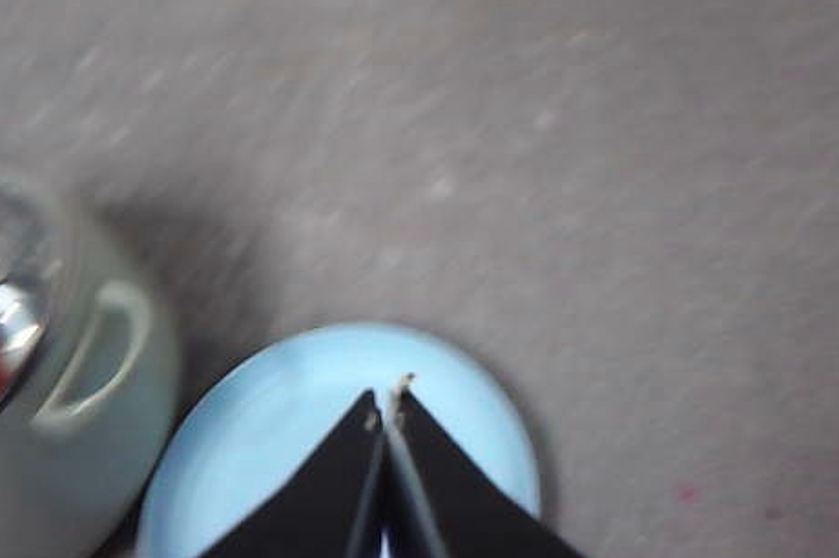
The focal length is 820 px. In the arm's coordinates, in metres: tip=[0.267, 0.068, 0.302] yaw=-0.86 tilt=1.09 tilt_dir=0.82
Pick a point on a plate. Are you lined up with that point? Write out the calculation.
Plate: pixel (261, 454)
Going straight down, the gripper lands: below the picture
Error right in the picture ≈ -0.122 m
Error up in the picture ≈ 0.142 m
Picture right, in the arm's axes = (cos(yaw), sin(yaw)) = (cos(-0.86), sin(-0.86)) = (0.652, -0.758)
Picture up, in the arm's axes = (-sin(yaw), cos(yaw)) = (0.758, 0.652)
Move = error right × picture right + error up × picture up = -0.122 × (0.652, -0.758) + 0.142 × (0.758, 0.652) = (0.028, 0.185) m
Goal = tip + move = (0.267, 0.068) + (0.028, 0.185) = (0.295, 0.253) m
Length of the move = √(0.028² + 0.185²) = 0.187 m
Lined up (within 0.02 m)? 0.187 ≥ 0.02, so no
